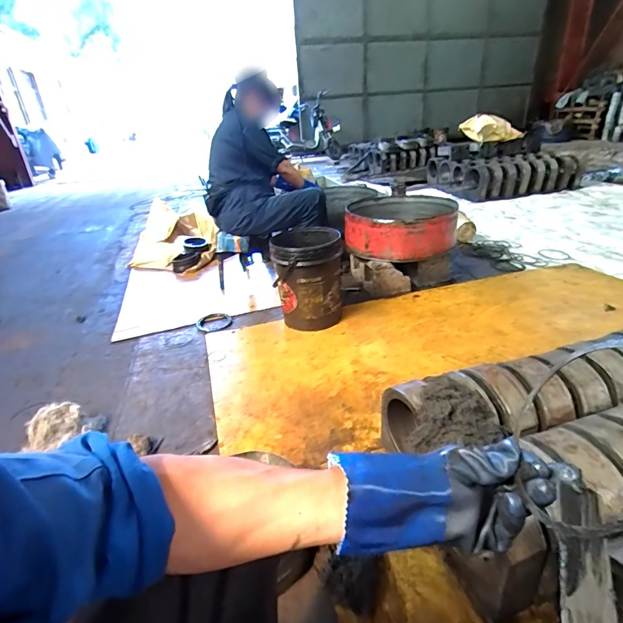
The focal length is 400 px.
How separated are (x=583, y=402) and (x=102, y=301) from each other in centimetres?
239.4

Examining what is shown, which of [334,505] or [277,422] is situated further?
[277,422]

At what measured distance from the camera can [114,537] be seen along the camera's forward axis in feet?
0.985

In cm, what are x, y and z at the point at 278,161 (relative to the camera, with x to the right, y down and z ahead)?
(-17.7, -81.6, 215.5)

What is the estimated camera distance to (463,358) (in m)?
1.512

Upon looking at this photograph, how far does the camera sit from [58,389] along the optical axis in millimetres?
1586

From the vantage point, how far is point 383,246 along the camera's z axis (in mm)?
1936

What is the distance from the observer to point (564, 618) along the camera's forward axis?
0.277 metres

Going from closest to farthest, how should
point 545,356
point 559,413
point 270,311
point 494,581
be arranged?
point 494,581 → point 559,413 → point 545,356 → point 270,311

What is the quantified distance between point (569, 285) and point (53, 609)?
229.5cm

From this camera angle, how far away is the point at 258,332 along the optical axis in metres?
1.846

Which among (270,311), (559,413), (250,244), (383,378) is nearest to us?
(559,413)

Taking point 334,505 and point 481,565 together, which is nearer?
point 334,505

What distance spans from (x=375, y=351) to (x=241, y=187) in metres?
1.147

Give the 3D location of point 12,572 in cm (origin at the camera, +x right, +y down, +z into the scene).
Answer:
(-18.7, 16.3, 24.8)

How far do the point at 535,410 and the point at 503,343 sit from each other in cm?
68.3

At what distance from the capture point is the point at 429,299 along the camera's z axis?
6.457 ft

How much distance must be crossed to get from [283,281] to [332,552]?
3.566 ft

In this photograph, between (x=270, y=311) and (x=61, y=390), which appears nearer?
(x=61, y=390)

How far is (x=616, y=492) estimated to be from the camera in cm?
70.8

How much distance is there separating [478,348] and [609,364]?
0.543 metres

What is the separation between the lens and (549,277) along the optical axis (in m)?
2.158

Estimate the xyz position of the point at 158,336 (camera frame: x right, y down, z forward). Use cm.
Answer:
(-73.4, 11.9, 190.3)
